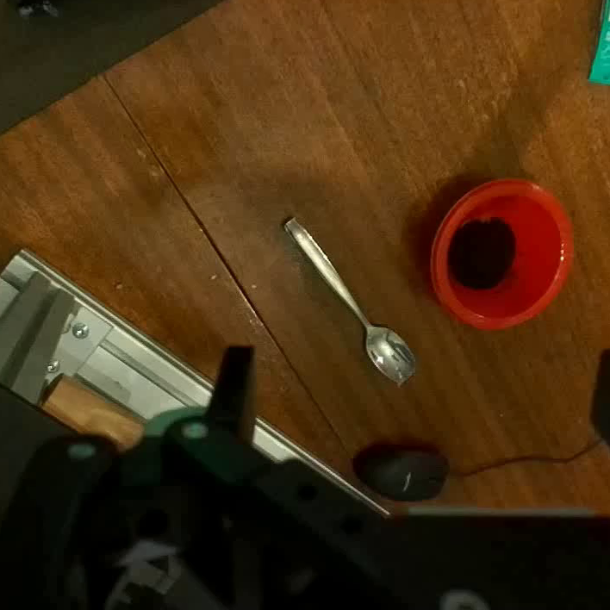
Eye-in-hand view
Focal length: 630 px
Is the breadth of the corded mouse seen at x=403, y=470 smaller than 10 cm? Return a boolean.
True
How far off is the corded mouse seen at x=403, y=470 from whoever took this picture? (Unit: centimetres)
68.0 cm
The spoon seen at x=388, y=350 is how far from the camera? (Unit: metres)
0.652 m
